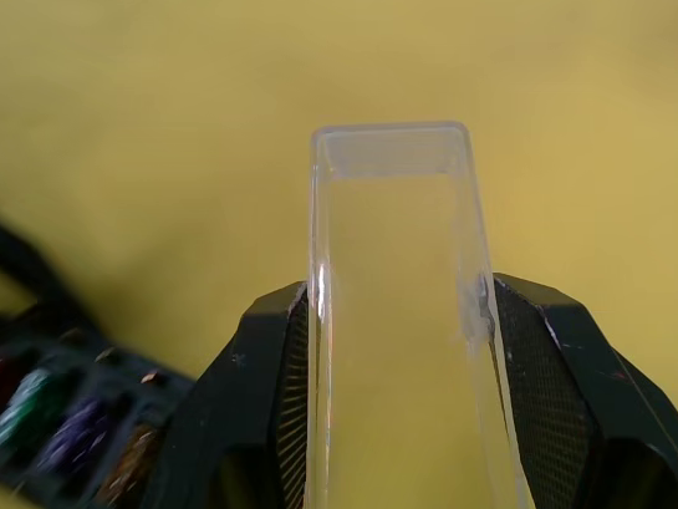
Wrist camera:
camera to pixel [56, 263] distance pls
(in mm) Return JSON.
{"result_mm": 190}
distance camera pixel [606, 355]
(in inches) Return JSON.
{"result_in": 2.5}
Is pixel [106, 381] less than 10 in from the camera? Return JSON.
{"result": true}
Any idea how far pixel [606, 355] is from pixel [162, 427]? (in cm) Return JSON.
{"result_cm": 11.7}
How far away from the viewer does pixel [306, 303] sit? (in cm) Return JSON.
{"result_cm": 8.9}
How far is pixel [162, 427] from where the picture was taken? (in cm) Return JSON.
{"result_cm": 13.7}
